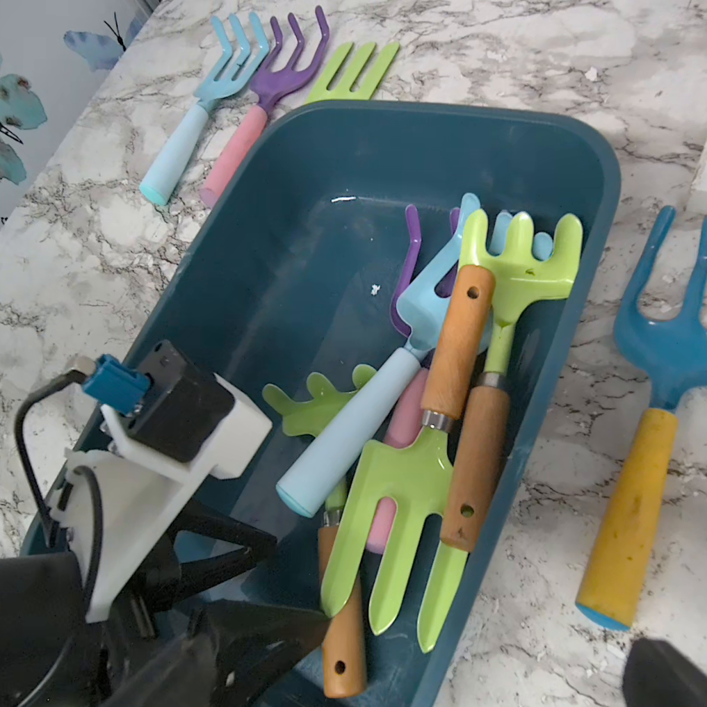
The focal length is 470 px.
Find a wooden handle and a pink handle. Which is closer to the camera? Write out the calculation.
Wooden handle: pixel (487, 404), depth ≈ 24.1 cm
Pink handle: pixel (251, 118), depth ≈ 43.6 cm
Depths: 24.1 < 43.6
Closer to the camera: wooden handle
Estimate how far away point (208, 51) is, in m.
0.52
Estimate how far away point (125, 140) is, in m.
0.51
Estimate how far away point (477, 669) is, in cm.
23.8
